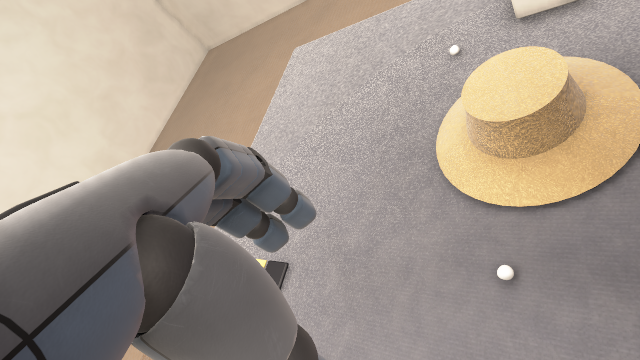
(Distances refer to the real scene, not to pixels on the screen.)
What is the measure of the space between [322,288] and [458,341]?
0.912ft

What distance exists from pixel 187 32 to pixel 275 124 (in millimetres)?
4140

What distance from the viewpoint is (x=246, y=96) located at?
333.2 centimetres

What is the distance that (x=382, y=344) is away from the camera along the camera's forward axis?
23.18 inches

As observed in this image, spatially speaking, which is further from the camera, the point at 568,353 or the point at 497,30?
the point at 497,30

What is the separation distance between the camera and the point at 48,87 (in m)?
3.426

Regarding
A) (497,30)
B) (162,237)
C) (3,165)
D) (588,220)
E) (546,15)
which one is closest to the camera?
(162,237)

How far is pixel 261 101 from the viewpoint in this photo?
3.094 meters

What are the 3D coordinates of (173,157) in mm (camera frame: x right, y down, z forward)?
(-39, -6, 95)

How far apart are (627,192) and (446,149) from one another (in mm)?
277

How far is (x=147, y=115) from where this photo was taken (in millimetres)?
4138

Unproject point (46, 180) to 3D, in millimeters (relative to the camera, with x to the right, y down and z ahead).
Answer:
(-2586, 5, 3372)

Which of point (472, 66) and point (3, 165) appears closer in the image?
point (472, 66)

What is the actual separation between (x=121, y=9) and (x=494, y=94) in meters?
4.587

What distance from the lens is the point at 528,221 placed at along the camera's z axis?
1.816 feet

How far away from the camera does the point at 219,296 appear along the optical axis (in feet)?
0.226

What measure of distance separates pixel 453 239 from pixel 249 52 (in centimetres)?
372.8

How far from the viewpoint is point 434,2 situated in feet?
3.265

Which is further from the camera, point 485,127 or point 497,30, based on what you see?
point 497,30

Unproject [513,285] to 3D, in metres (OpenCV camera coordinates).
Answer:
(0.282, 0.154, 0.520)

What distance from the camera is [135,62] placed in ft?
13.347

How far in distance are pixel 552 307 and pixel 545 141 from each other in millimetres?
240

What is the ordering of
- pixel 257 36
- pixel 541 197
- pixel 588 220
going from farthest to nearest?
pixel 257 36, pixel 541 197, pixel 588 220
